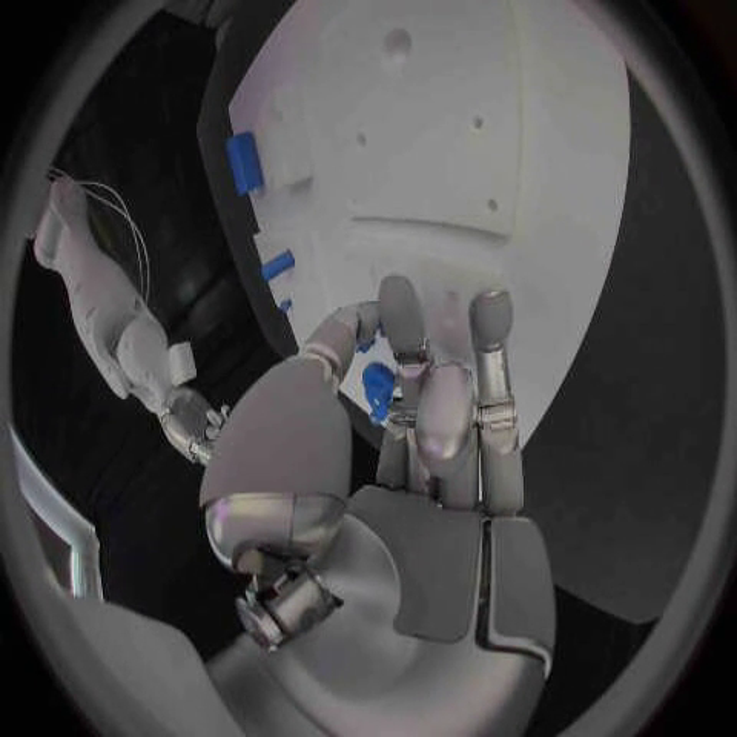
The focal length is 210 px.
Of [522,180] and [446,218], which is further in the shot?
[446,218]

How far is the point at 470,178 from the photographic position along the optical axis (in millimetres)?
78

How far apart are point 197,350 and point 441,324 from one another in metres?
1.391

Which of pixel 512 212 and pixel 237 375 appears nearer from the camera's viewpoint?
pixel 512 212

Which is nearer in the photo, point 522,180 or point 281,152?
point 522,180

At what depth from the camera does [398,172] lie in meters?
0.098

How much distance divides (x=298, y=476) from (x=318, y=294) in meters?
0.205

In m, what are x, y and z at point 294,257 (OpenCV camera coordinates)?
(-0.087, -0.099, 0.211)

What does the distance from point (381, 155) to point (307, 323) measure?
215 millimetres

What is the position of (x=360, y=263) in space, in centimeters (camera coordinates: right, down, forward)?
(-1.0, -6.7, 15.7)

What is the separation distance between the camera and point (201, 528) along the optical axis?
637mm

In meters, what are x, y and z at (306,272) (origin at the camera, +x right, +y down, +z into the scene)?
(-0.072, -0.085, 0.214)

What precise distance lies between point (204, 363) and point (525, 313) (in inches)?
59.09

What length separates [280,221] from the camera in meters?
0.209

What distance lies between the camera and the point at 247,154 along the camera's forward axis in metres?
0.161

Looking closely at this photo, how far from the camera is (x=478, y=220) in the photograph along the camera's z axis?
86 millimetres

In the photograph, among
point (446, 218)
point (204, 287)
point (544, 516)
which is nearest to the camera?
point (446, 218)

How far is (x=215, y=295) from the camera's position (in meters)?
0.912

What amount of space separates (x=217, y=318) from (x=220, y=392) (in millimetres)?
353

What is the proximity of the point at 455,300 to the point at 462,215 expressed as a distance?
0.131ft

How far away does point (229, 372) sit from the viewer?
1185mm

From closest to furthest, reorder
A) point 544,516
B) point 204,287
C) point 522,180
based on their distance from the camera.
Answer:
point 522,180 < point 544,516 < point 204,287

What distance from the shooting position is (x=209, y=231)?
0.707 m
